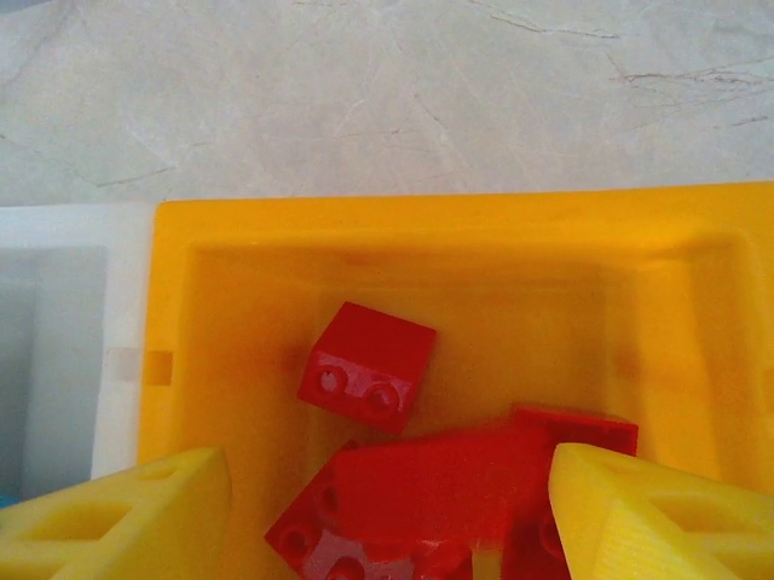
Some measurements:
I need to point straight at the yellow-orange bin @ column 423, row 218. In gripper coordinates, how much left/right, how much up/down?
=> Right by 0.7 cm / up by 4.5 cm.
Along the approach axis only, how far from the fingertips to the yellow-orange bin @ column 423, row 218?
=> 2.1 cm.
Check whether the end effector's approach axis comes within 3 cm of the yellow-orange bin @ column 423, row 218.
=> No.
